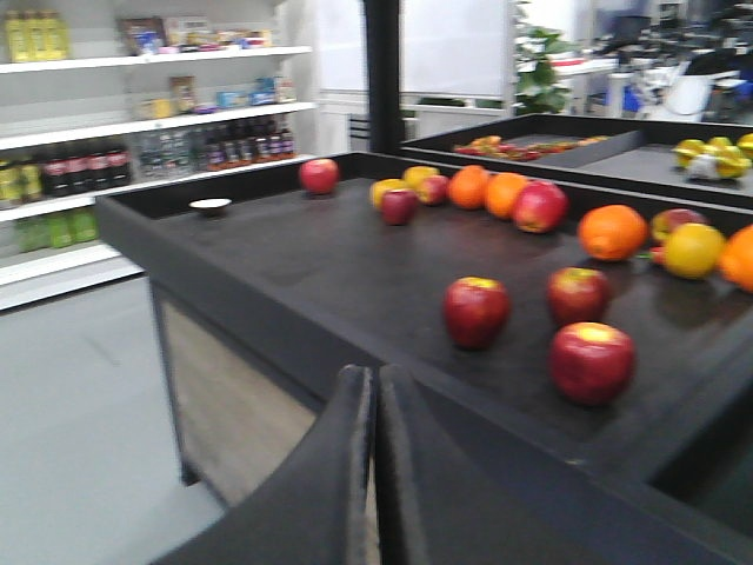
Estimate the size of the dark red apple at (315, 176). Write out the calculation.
True size ≈ 10.0 cm
Edge pixels: (299, 176), (339, 176)
Size in the image = 339 - 299 = 40 px
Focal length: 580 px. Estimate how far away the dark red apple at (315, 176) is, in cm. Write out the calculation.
Depth = focal length × true size / size in the image = 580 × 10.0 / 40 = 145.0 cm
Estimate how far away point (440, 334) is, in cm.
73.2
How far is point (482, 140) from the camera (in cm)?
188.6
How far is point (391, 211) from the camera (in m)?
1.172
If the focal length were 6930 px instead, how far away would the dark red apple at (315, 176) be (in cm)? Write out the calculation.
Depth = focal length × true size / size in the image = 6930 × 10.0 / 40 = 1732.5 cm
